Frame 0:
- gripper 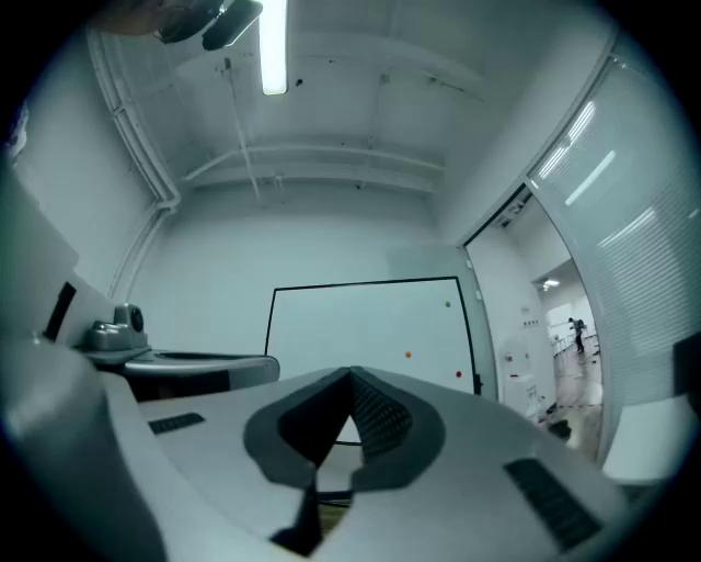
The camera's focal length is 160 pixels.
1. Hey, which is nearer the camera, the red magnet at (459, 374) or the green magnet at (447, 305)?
the red magnet
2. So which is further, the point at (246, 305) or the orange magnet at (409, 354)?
the point at (246, 305)
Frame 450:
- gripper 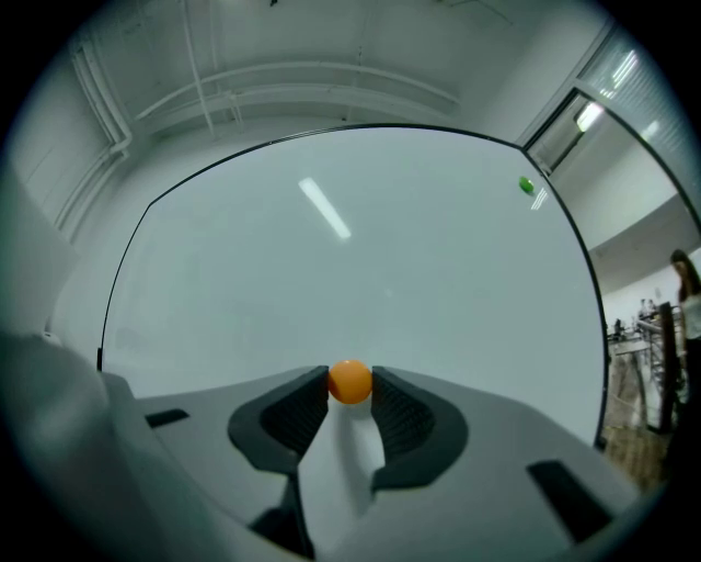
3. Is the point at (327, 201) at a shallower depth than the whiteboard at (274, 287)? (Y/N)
N
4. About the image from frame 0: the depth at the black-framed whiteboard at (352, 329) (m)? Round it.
about 0.9m
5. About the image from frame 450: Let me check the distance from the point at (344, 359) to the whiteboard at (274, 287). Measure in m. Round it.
about 0.1m
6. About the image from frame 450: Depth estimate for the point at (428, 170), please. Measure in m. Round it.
about 0.2m
